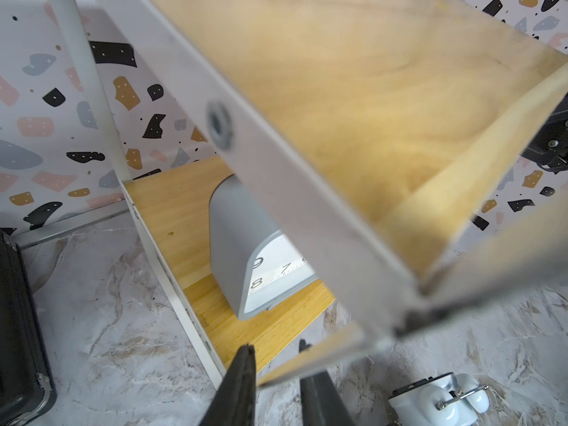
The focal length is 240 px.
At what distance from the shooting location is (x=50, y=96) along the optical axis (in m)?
0.261

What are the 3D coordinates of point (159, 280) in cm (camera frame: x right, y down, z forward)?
(-17.6, 9.0, 33.0)

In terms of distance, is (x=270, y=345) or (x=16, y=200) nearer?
(x=270, y=345)

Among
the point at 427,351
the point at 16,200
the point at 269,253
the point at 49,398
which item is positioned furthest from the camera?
the point at 427,351

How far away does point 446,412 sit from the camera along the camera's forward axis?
24.1 centimetres

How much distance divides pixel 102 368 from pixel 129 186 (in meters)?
0.201

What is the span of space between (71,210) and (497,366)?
72.7 cm

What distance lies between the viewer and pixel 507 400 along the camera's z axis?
367mm

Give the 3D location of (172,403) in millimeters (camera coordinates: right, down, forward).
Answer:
(-126, 201, 259)

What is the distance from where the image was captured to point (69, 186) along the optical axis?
339mm

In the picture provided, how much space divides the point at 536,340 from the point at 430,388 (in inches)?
14.56

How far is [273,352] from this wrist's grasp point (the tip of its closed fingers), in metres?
0.088

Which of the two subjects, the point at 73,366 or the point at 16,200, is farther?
the point at 16,200

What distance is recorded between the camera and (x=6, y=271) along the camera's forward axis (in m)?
0.249

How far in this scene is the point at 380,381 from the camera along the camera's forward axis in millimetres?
332

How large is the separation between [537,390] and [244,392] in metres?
0.583

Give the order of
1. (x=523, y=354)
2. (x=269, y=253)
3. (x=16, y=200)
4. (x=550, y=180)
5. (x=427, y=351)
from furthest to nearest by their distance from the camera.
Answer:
1. (x=550, y=180)
2. (x=523, y=354)
3. (x=427, y=351)
4. (x=16, y=200)
5. (x=269, y=253)

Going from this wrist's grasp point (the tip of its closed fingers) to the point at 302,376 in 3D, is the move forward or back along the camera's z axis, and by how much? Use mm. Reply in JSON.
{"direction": "back", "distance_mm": 26}

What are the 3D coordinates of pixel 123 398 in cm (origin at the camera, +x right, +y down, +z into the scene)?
(-17.6, 19.0, 25.0)

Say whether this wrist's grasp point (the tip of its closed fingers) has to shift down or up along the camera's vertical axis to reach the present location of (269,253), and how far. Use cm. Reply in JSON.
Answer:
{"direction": "up", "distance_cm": 3.2}

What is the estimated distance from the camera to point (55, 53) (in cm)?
24.4

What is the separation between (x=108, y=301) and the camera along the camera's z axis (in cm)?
30.0

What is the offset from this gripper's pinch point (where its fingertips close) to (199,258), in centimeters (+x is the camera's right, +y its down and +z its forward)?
(-6.9, -1.8, 10.4)

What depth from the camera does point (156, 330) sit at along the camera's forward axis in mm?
295

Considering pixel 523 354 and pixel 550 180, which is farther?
pixel 550 180

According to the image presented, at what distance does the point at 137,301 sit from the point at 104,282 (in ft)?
0.169
